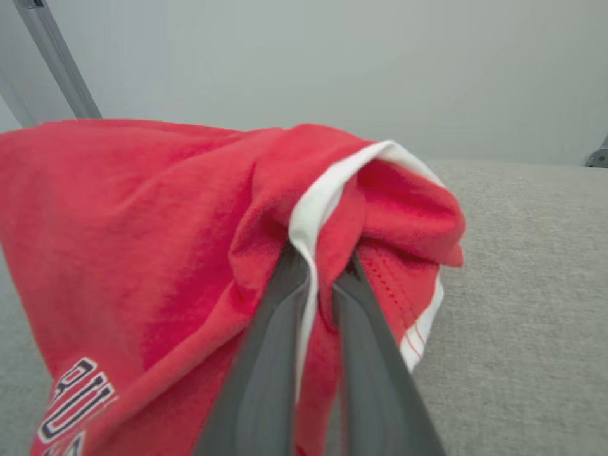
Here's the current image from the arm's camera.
<question>Is it the spot at pixel x=84, y=91 or the spot at pixel x=550, y=204 that's farther from the camera?</question>
<answer>The spot at pixel x=84, y=91</answer>
<question>the depth at the spot at pixel x=438, y=408?</question>
<answer>Approx. 12.6 centimetres</answer>
<question>If I drew a straight line from the spot at pixel x=137, y=52 to the spot at pixel x=537, y=140, how long would it be?</question>
<answer>Approx. 71.5 centimetres</answer>
<question>Which has more distance from the camera: the spot at pixel x=594, y=118 or the spot at pixel x=137, y=52?</question>
<answer>The spot at pixel x=137, y=52</answer>
<question>Tell me the distance between the camera and the spot at pixel x=537, y=140.</question>
<answer>Approx. 50.1 centimetres</answer>
<question>Quick one: depth of the spot at pixel x=314, y=113?</question>
<answer>Approx. 55.3 centimetres</answer>
